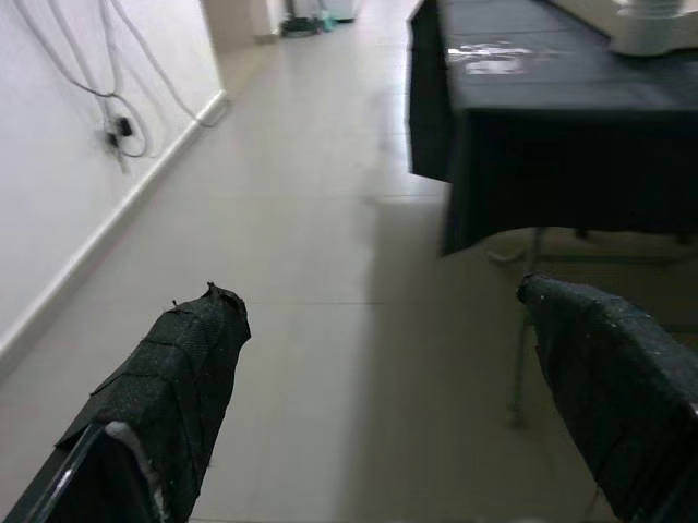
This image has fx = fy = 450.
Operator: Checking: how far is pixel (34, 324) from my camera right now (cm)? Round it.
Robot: 115 centimetres
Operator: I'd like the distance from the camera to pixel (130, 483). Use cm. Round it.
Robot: 6 centimetres
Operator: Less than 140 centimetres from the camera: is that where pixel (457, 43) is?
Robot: yes
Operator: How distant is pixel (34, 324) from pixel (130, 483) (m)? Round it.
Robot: 1.35 metres
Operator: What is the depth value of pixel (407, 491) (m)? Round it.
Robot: 0.81 metres
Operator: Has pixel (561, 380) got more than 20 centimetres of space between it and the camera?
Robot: no
